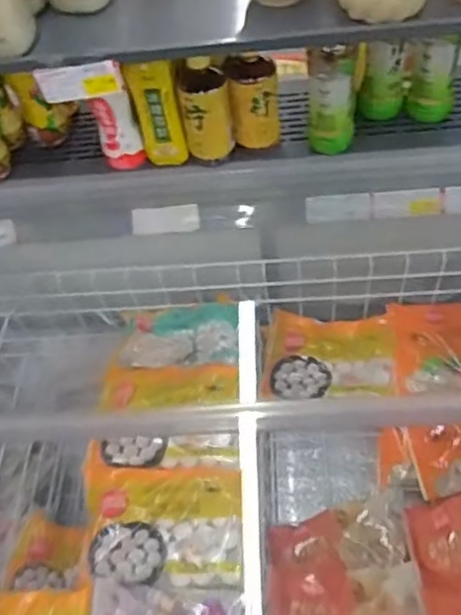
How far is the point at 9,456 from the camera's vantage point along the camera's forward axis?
1.25m

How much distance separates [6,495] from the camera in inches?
48.69

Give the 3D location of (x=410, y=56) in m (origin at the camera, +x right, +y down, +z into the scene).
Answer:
(0.255, -0.355, 0.873)

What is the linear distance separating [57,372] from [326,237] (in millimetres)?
588

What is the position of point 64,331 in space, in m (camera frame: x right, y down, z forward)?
(-0.313, 0.044, 1.191)

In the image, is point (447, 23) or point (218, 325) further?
point (218, 325)

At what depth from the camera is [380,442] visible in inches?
40.76

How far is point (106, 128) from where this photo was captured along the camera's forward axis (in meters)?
0.87

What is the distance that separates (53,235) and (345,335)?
516mm

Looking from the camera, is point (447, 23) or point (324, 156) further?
point (324, 156)

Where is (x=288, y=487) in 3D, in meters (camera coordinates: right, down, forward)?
(0.103, 0.319, 1.123)

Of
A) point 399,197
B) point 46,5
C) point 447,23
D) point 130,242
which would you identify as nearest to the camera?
point 447,23

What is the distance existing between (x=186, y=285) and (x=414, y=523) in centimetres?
48.8

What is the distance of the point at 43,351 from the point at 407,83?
78.4cm

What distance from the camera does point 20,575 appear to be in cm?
103.4

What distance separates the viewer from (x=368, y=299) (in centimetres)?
107.5

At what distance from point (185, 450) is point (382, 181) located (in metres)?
0.48

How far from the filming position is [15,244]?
3.329 ft

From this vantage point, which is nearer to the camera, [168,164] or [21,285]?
[168,164]

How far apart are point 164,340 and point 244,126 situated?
1.174 feet

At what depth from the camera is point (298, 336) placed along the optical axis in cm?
107.6

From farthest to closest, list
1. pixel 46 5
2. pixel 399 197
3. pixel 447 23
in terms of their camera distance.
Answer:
pixel 399 197 > pixel 46 5 > pixel 447 23

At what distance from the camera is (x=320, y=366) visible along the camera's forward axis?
106.3cm
